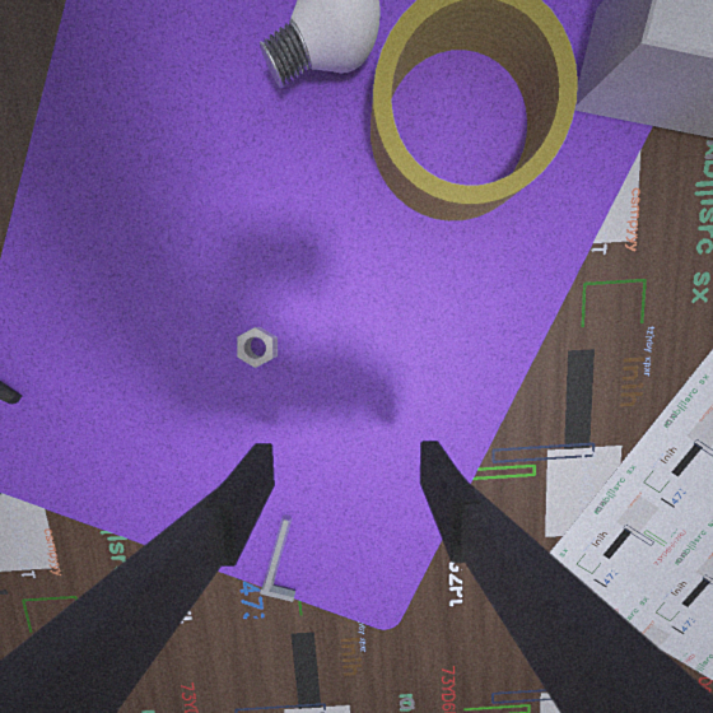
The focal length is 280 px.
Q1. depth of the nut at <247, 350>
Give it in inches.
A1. approximately 6.3 inches

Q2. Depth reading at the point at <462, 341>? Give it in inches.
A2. approximately 6.6 inches

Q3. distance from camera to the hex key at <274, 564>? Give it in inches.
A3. approximately 7.0 inches

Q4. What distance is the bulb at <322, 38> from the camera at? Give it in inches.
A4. approximately 4.8 inches

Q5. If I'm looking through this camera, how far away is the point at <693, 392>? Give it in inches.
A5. approximately 6.8 inches

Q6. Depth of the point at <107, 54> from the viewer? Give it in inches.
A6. approximately 5.7 inches

